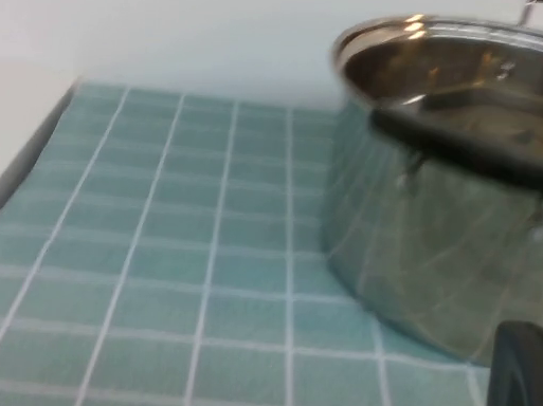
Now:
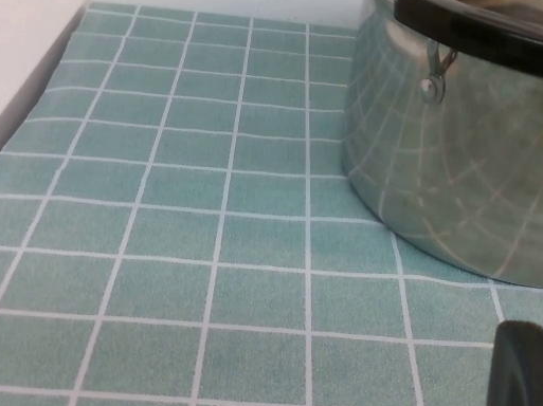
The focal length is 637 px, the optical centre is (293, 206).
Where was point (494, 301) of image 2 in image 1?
[471, 385]
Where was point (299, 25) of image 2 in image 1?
[280, 110]
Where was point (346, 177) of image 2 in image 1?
[327, 256]
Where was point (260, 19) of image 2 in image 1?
[244, 103]
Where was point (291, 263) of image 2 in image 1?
[273, 342]
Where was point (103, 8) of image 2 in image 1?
[93, 88]
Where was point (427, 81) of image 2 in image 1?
[402, 176]
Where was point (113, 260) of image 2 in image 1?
[97, 334]
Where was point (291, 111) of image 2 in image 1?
[273, 191]
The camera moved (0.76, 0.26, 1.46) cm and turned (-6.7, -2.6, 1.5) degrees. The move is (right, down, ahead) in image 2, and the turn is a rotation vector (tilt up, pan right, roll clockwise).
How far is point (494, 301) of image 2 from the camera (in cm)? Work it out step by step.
In image 1: (471, 385)
Lens distortion: small
With the camera's turn undone = (471, 385) rotated by (6.7, 2.6, -1.5) degrees = (501, 304)
Shift in x = 501 - 494 = 7 px, too small to triangulate
Depth by eye: about 34.3 cm
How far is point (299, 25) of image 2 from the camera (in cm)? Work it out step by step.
In image 1: (280, 110)
Lens distortion: small
With the camera's turn undone = (280, 110) rotated by (6.7, 2.6, -1.5) degrees = (305, 32)
Shift in y = 32 - 25 = 7 px, too small to triangulate
Depth by eye: about 59.4 cm
